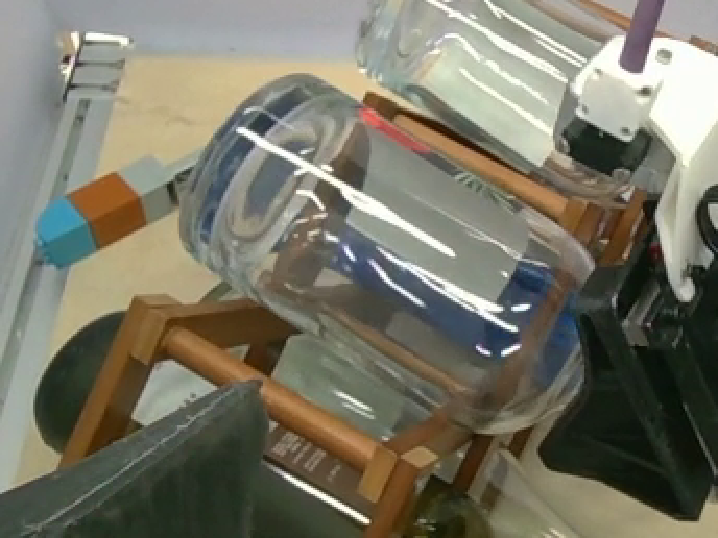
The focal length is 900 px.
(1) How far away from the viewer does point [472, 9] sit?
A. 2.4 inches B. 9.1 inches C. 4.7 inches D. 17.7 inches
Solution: D
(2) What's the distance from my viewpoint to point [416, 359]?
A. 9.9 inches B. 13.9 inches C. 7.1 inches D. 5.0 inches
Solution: B
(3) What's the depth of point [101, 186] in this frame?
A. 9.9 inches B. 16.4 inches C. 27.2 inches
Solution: C
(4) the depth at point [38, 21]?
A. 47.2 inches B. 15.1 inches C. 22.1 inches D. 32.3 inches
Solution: D
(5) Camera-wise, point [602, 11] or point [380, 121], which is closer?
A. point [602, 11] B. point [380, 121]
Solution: B
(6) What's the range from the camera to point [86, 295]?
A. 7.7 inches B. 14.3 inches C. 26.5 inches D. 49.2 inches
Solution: C
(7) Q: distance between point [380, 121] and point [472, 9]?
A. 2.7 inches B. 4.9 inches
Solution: B
